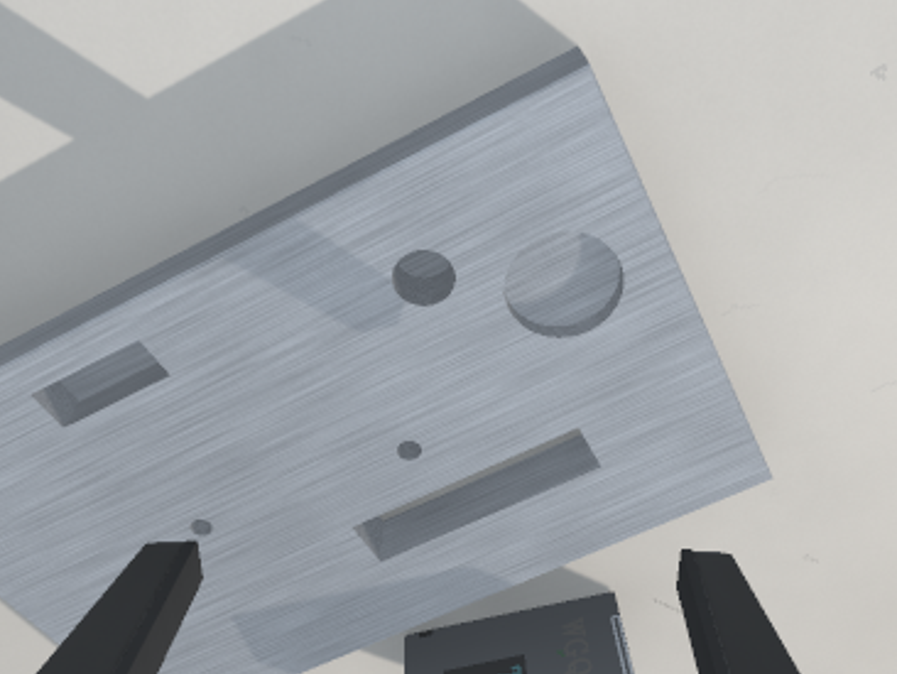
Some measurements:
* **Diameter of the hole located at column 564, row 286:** 0.8 inches
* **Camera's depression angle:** 58 degrees
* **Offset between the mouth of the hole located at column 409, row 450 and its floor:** 0.2 inches
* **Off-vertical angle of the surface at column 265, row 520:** 90 degrees
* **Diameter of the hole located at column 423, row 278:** 0.4 inches
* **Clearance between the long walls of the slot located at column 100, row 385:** 0.3 inches
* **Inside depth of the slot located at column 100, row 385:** 0.3 inches
